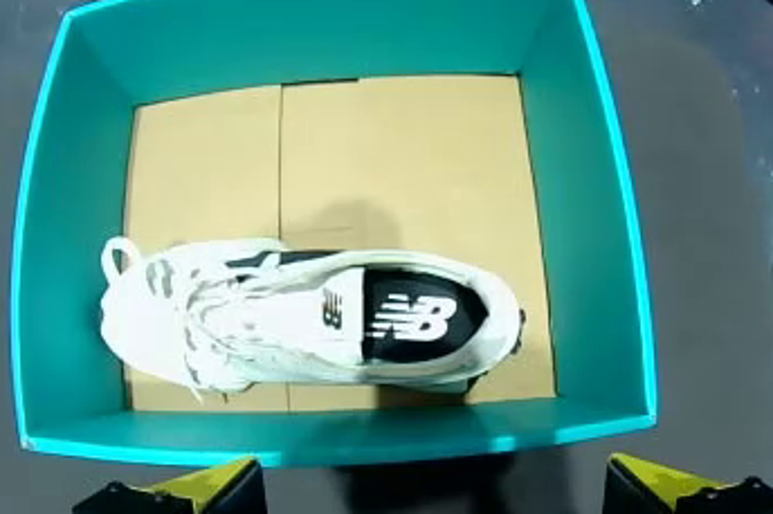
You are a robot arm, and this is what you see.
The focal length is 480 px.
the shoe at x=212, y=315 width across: 7.4 centimetres
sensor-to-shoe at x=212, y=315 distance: 26.2 centimetres
